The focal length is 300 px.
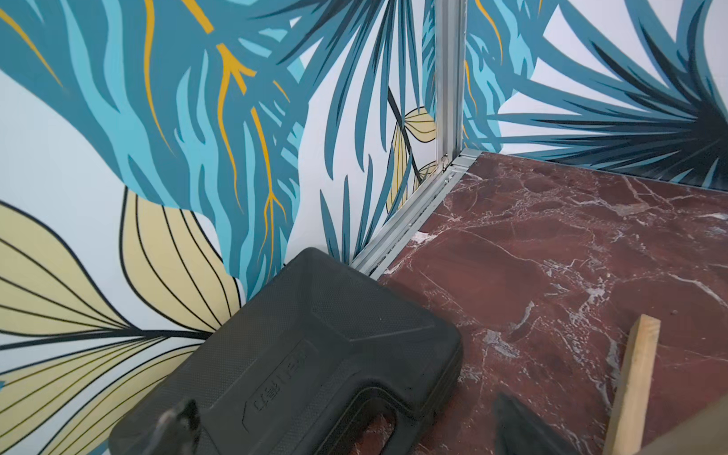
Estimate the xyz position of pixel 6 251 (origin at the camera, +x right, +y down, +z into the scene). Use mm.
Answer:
(-214, 13, 166)

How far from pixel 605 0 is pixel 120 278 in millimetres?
546

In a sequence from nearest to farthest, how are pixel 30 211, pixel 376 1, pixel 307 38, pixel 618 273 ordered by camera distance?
pixel 30 211
pixel 307 38
pixel 618 273
pixel 376 1

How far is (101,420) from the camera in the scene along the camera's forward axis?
23.3cm

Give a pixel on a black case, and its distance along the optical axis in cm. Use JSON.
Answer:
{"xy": [313, 343], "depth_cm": 24.1}

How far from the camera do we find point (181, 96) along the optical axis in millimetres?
217

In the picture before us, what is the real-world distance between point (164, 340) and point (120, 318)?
0.045 m

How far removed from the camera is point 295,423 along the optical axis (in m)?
0.200

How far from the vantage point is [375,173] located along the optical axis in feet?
1.438

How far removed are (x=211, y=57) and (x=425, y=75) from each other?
1.092 ft

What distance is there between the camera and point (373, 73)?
14.76 inches

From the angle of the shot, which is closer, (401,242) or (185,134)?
(185,134)

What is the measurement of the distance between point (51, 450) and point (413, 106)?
0.523 meters

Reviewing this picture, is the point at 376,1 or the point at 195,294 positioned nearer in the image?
the point at 195,294

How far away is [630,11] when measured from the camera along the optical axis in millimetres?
351

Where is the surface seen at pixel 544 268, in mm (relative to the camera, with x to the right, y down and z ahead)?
(191, 41, 330)

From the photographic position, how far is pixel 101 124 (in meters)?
0.185

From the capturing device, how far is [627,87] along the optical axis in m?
0.387
